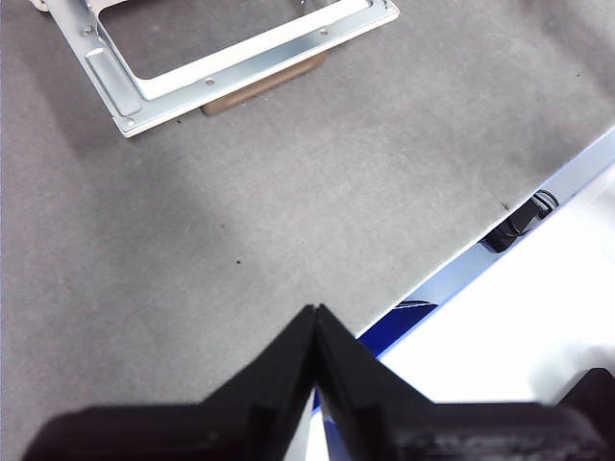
Query: Tell me the distance from the camera to point column 299, row 296.
(A) 58.3 centimetres
(B) 37.8 centimetres
Result: (B)
Query: Tell me the distance from the camera to point column 261, row 62.
(A) 27.0 centimetres
(B) 13.0 centimetres
(C) 39.0 centimetres
(D) 18.7 centimetres
Result: (C)
Query: Tell me the distance from the camera to point column 200, row 57.
(A) 28.7 centimetres
(B) 43.4 centimetres
(C) 18.9 centimetres
(D) 65.8 centimetres
Result: (B)
